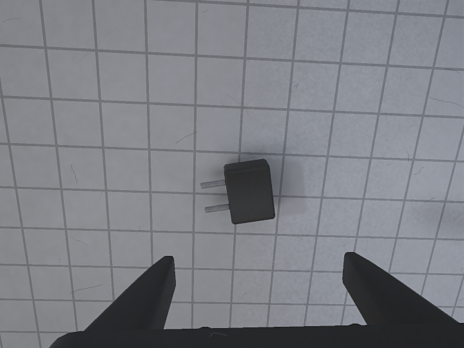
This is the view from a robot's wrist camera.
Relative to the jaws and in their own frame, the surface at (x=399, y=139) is 4.4 inches to the right, 1.2 inches up and 4.7 inches forward.
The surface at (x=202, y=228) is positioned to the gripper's left.
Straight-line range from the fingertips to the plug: 3.8 inches.
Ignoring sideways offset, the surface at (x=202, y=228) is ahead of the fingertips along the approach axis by 4.6 inches.
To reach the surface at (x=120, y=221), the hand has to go left.
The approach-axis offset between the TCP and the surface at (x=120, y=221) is 4.5 inches.
